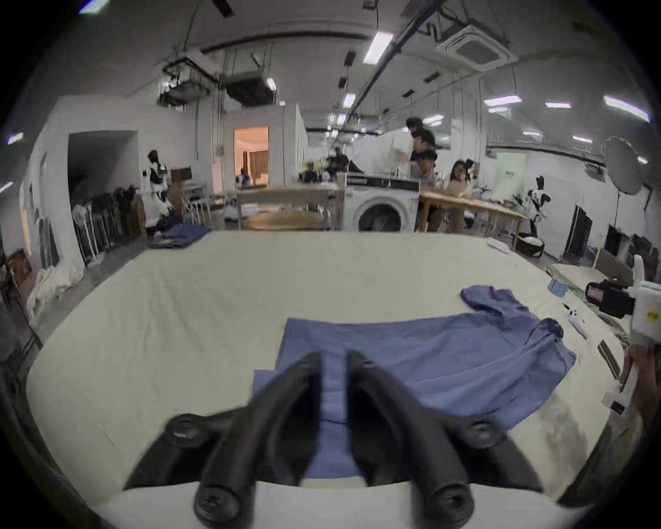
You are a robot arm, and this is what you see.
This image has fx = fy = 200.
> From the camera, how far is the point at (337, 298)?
0.450 meters or so.
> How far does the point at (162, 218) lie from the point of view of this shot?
Approximately 2.463 meters.
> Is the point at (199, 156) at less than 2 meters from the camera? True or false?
False
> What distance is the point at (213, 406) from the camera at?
It's roughly 0.193 meters from the lens.
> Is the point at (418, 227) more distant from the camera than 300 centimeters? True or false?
False
